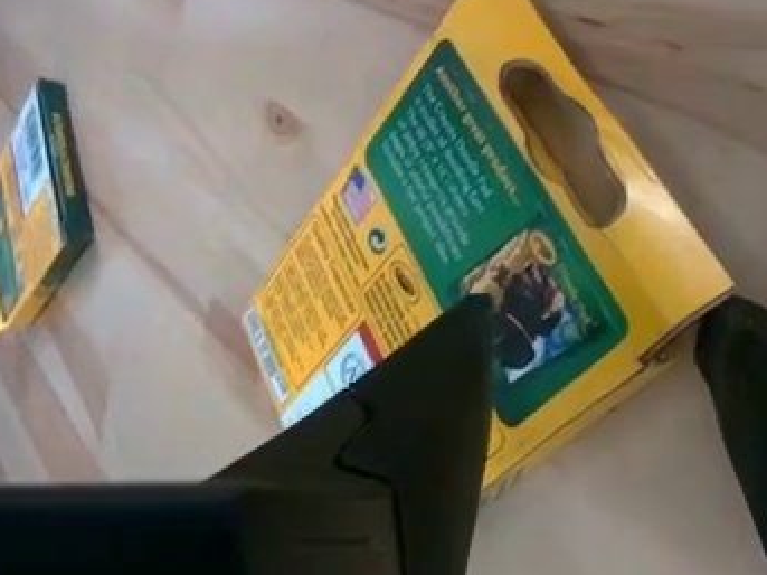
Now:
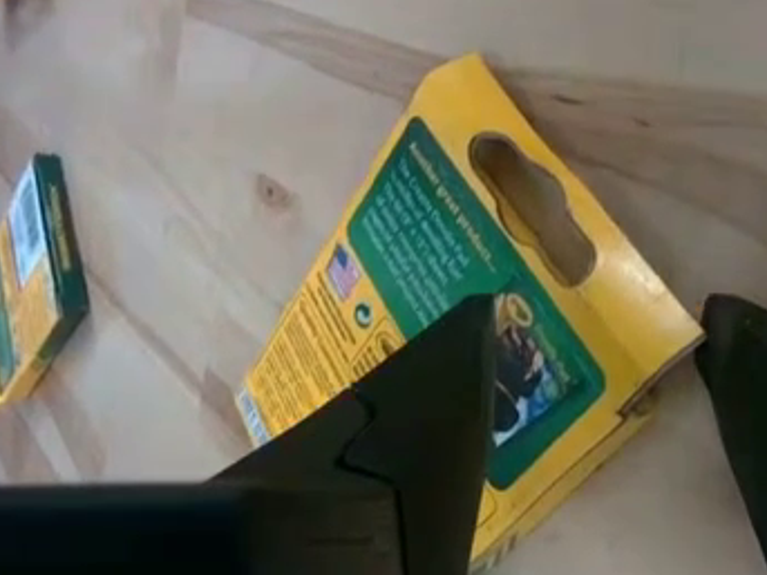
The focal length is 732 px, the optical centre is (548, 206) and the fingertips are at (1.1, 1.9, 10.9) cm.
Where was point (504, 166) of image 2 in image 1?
[535, 96]
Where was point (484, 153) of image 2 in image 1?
[515, 81]
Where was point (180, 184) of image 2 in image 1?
[185, 112]
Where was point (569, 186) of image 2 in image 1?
[601, 121]
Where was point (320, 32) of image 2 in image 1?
out of view
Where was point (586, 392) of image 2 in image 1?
[607, 335]
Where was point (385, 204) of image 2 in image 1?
[407, 129]
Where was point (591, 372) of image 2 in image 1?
[613, 316]
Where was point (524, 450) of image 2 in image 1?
[537, 389]
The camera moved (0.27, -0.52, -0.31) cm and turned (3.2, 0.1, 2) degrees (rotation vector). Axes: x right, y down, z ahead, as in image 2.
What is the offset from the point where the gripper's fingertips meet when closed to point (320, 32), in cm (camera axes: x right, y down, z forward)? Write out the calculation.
Match in image 1: out of view, so can't triangulate
Estimated depth ≈ 15.6 cm
Right of the camera = (x − centre x) × depth ÷ focal length = (320 − 548) × 15.6 ÷ 732 = -4.9 cm
Down from the camera = (y − centre y) × depth ÷ focal length = (32 − 206) × 15.6 ÷ 732 = -3.7 cm
Offset = (right, down, depth) − fingertips = (-4.9, -3.7, 15.6) − (1.1, 1.9, 10.9) = (-6.0, -5.6, 4.7) cm
If I closed now, would that point be between the fingertips? no
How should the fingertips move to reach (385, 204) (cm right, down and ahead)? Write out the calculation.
Match in image 1: (407, 129)
Lens distortion: small
With the camera's turn undone = (407, 129) rotated by (-3.2, -0.1, -2) degrees = (404, 175)
Disparity in y = 175 − 204 = -29 px
Pixels from centre = 175 − 206 = -31 px
Depth = (focal length × move down − pixels from centre × move ahead) ÷ disparity = (732 × (-0.52) − (-31) × (-0.31)) ÷ (-29) = (-380.64 − 9.61) ÷ (-29) = -390.25 ÷ (-29) = 13.5 cm
Right of the camera = (x − centre x) × depth ÷ focal length = (385 − 548) × 13.5 ÷ 732 = -3.0 cm
Down from the camera = (y − centre y) × depth ÷ focal length = (204 − 206) × 13.5 ÷ 732 = 0.0 cm
Offset = (right, down, depth) − fingertips = (-3.0, 0.0, 13.5) − (1.1, 1.9, 10.9) = (-4.1, -1.9, 2.6) cm
If I closed now, would that point be between the fingertips? no
